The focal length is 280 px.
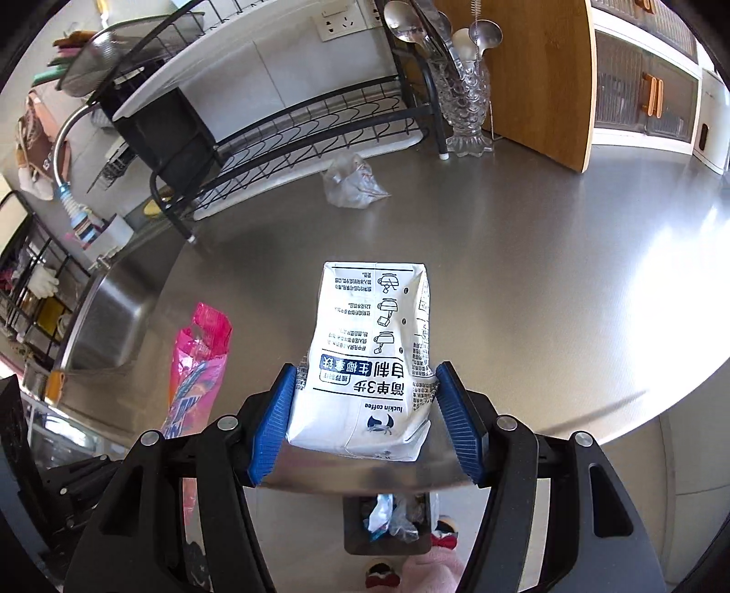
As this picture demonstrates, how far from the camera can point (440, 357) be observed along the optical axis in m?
0.178

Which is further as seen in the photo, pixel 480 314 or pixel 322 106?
pixel 322 106

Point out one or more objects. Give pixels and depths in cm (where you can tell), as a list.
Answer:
- small dark bin (388,515)
- crumpled clear plastic bag (351,182)
- white coffee carton (374,360): 11.0 cm
- clear glass holder (465,105)
- wooden board (543,77)

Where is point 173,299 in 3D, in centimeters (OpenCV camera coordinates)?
(-25.8, -0.1, 31.7)

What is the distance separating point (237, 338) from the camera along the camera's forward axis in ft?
0.784

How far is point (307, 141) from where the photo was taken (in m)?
0.277

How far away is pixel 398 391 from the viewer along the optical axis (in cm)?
10.2

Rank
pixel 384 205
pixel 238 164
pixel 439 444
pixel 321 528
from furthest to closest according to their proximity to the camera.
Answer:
pixel 321 528, pixel 238 164, pixel 384 205, pixel 439 444

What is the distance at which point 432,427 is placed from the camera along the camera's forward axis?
0.505 feet

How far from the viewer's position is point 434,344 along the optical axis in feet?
0.606

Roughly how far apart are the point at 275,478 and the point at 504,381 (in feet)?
0.544

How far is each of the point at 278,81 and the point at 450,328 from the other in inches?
21.01

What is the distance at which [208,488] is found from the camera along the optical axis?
4.7 centimetres

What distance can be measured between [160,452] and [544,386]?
0.193 metres

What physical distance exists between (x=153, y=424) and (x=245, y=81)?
580 millimetres

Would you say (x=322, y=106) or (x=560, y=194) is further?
(x=322, y=106)

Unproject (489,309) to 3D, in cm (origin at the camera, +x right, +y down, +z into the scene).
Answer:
(8.9, 0.7, 18.6)

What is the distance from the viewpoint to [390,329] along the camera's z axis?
0.116m
